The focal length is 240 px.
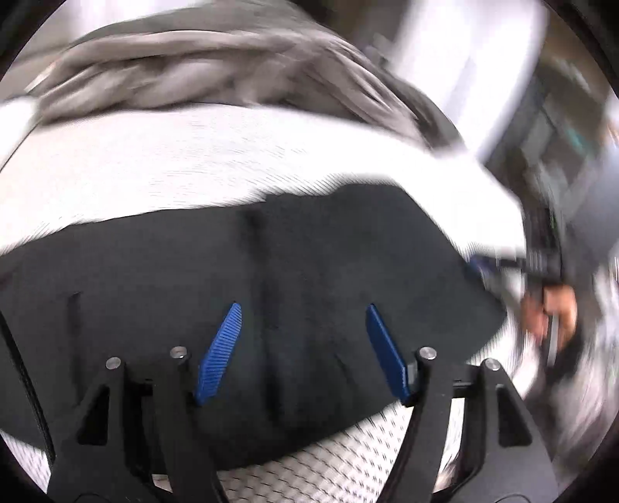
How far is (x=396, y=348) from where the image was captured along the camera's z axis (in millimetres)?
80

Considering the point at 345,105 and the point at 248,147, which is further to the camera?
the point at 345,105

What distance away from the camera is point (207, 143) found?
0.322 metres

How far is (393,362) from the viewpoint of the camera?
0.077 meters

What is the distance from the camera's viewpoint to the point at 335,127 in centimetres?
53.6

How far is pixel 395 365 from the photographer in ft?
0.244

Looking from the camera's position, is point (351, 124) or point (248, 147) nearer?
point (248, 147)

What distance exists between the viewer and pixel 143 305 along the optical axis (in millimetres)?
142

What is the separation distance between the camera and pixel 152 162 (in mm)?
260

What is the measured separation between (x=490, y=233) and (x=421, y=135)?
1.375ft

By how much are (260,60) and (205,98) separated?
15.3 centimetres

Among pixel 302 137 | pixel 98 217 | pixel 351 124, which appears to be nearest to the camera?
pixel 98 217

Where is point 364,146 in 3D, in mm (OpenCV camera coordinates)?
(143, -248, 505)

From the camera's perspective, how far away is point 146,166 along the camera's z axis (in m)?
0.251

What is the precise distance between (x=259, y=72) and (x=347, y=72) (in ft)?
0.676

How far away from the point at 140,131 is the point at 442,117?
83.5 centimetres

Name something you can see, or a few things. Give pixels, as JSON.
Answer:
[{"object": "pants", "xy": [310, 279]}]

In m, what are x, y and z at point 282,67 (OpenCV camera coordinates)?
(-0.048, -0.434, 0.432)
